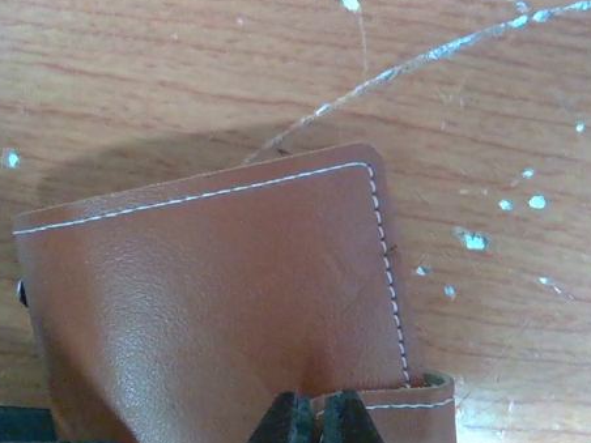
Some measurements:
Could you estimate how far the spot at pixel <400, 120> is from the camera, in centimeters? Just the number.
10.7
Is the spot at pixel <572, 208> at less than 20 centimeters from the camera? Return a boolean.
True
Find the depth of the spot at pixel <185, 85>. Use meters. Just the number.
0.110
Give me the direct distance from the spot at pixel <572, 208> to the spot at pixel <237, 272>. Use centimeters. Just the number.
7.1
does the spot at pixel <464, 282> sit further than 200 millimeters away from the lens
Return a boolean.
False
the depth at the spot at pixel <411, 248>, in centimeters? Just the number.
11.0
